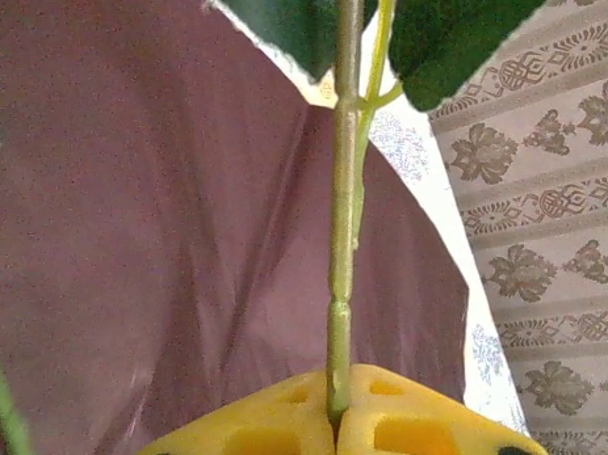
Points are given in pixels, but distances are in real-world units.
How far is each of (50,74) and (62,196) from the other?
0.049 meters

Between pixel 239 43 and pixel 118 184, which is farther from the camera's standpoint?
pixel 239 43

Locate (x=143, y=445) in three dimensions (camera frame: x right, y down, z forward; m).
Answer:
(-0.061, 0.082, 0.198)

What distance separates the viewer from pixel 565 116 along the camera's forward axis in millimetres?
495

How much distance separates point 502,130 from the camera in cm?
53.1

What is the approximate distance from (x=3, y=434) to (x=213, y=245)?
4.39 inches

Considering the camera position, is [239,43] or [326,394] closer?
[326,394]

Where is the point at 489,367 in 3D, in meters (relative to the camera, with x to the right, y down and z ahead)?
(0.175, 0.133, 0.481)

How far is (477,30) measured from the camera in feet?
0.238

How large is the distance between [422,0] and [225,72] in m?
0.216

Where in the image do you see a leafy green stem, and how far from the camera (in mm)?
[343, 219], 73 mm

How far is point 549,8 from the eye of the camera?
1.561ft

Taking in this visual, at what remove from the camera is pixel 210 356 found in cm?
23.3

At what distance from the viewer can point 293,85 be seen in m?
0.326

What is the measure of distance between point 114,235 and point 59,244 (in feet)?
0.074

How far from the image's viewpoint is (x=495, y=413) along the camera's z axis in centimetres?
47.1

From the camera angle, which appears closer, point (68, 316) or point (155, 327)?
point (68, 316)

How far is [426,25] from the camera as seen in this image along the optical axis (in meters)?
0.077
